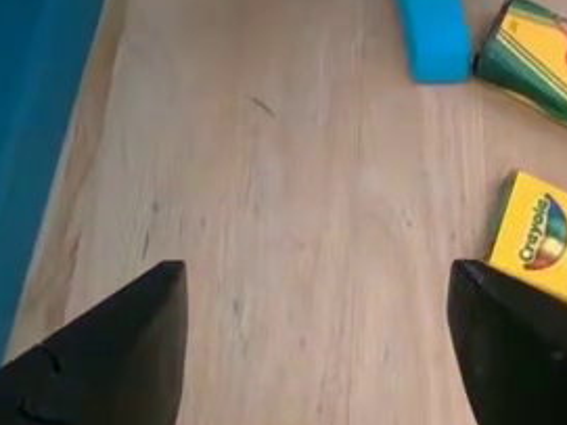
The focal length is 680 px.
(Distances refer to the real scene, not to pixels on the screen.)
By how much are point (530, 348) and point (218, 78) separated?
18.8 centimetres

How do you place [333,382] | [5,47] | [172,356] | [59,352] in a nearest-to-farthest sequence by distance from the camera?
[59,352]
[172,356]
[333,382]
[5,47]

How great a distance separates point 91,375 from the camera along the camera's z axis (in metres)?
0.067

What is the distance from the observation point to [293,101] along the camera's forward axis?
0.251 m

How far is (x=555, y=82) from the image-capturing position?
249mm

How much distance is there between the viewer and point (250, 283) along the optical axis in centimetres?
22.7

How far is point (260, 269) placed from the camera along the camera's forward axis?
0.229 meters

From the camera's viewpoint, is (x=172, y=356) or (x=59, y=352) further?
(x=172, y=356)

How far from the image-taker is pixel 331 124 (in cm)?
24.9

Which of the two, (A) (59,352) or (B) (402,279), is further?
(B) (402,279)

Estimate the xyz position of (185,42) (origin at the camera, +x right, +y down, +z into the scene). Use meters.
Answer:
(-0.038, -0.065, 0.254)

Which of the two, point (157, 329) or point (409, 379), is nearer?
point (157, 329)

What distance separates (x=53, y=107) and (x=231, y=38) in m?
0.081

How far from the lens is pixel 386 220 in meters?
0.240

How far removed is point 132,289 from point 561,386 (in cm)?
5.4

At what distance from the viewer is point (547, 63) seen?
9.85 inches

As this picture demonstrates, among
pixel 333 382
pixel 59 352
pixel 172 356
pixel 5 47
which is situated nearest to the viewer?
pixel 59 352

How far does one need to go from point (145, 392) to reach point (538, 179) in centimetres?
19.4

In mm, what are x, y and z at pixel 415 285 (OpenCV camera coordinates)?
(44, 24, 233)

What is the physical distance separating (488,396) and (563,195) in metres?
0.162

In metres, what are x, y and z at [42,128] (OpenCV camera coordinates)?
(-0.072, -0.025, 0.198)

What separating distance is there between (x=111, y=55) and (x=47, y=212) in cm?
6.5

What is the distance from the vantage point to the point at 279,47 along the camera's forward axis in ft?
0.846
